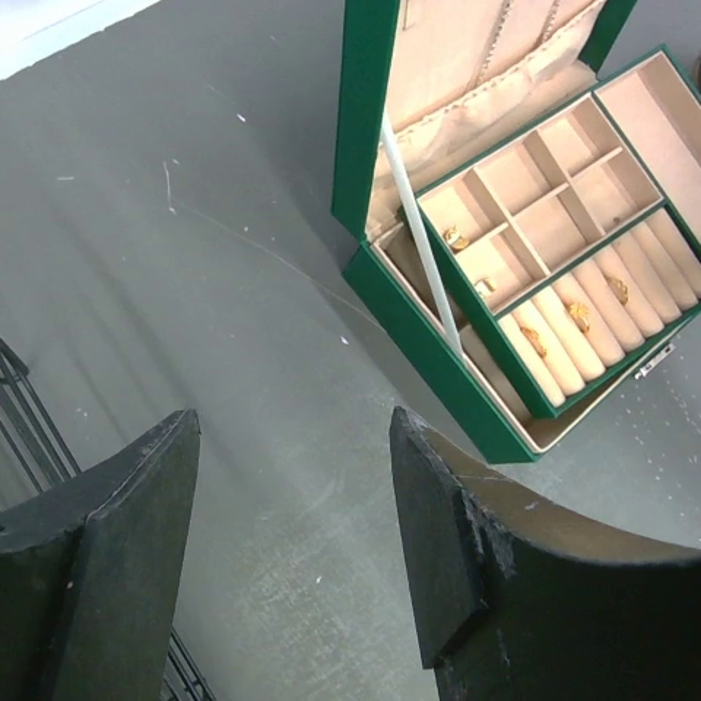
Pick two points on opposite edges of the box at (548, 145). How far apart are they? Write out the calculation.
Real span ≈ 25.3 cm
Opposite edges: (359, 293), (667, 54)
Apparent span = √((667 - 359)² + (293 - 54)²) = 390 px
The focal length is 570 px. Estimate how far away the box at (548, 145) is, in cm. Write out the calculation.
Depth = focal length × real span / apparent span = 570 × 25.3 / 390 = 37.0 cm
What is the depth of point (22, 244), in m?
0.390
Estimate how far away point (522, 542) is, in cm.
6.4
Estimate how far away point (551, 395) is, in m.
0.333
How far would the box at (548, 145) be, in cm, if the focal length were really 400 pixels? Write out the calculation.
Depth = focal length × real span / apparent span = 400 × 25.3 / 390 = 25.9 cm
